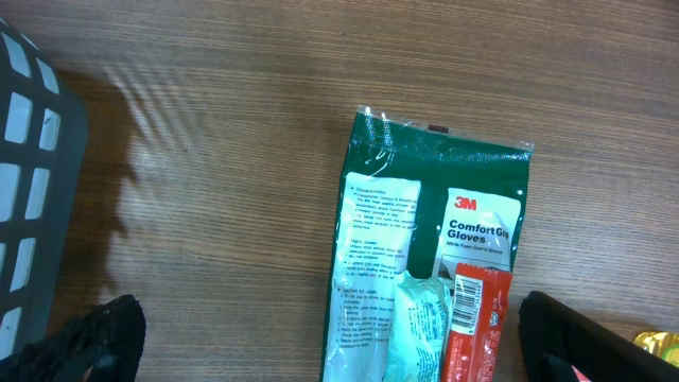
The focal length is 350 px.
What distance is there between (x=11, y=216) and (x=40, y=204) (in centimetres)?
2.5

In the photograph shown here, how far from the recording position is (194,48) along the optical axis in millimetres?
239

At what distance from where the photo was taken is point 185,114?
0.237m

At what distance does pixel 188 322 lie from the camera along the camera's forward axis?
9.06 inches

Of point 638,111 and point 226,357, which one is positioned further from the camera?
point 638,111

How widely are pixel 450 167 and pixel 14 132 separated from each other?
244mm

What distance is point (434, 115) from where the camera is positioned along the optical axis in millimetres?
257

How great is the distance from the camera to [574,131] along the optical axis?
270mm

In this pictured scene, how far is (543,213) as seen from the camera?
10.39 inches

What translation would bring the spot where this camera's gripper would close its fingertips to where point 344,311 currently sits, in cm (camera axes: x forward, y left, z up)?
(12.9, -0.3, -4.4)

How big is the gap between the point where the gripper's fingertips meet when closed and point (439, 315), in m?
0.129

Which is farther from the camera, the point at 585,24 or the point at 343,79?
the point at 585,24

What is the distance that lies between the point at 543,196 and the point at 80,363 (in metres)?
0.288

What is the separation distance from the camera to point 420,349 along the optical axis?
7.99 inches

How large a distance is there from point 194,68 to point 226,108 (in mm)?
36

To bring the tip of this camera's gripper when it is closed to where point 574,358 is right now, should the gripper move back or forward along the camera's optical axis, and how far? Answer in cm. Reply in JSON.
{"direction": "back", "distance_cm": 2.9}

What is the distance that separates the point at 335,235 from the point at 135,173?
14.2 cm

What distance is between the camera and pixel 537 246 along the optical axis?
0.860ft

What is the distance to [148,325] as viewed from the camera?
0.745ft

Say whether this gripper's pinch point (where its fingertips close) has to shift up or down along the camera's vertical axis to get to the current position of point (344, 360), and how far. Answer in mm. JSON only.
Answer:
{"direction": "down", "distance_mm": 74}

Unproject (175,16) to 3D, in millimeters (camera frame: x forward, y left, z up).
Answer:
(239, 116, 123)

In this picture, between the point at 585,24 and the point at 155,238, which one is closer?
the point at 155,238

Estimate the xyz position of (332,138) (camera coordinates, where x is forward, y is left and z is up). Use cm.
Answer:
(24.8, 0.6, 3.8)

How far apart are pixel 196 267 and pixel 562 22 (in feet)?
1.102

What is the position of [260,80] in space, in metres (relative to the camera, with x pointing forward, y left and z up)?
(0.244, 0.057, 0.079)
